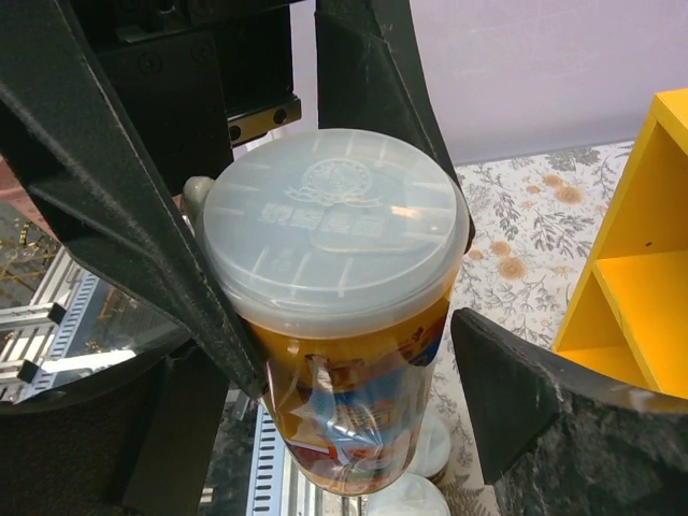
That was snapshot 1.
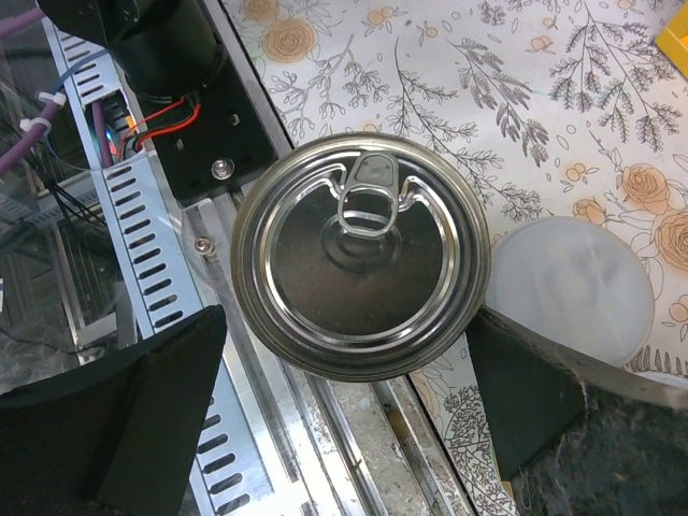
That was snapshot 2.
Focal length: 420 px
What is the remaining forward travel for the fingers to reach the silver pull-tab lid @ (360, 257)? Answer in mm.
8
